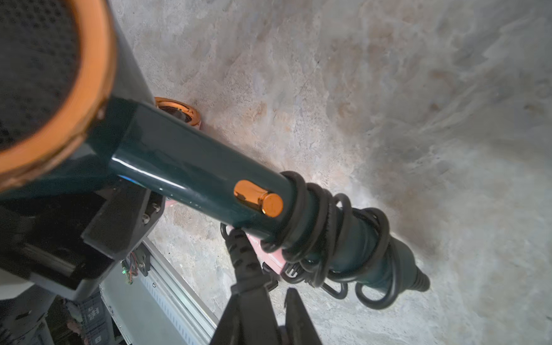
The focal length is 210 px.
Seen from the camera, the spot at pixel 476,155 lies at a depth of 0.134 meters.
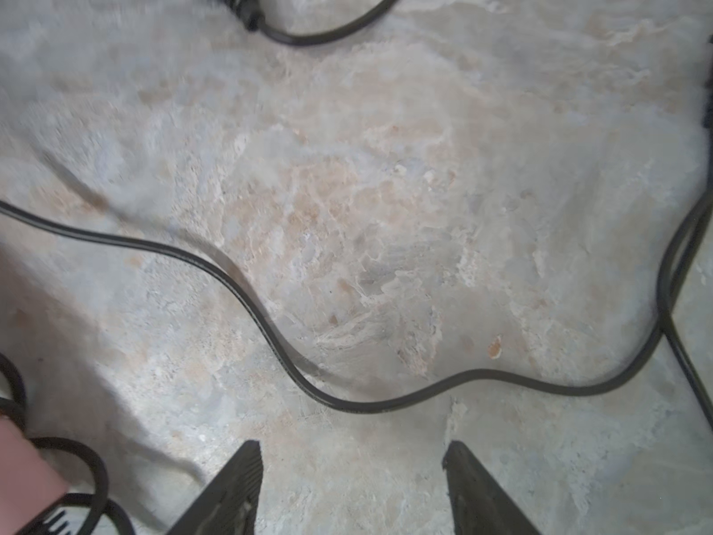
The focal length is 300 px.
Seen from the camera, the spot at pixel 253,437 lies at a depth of 0.147 meters.
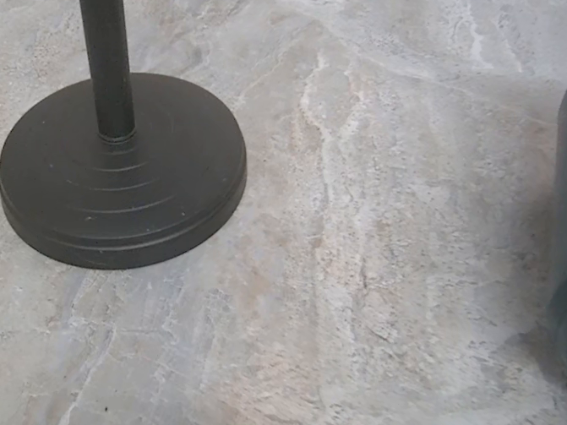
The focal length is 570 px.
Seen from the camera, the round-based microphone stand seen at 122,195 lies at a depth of 0.220 meters.
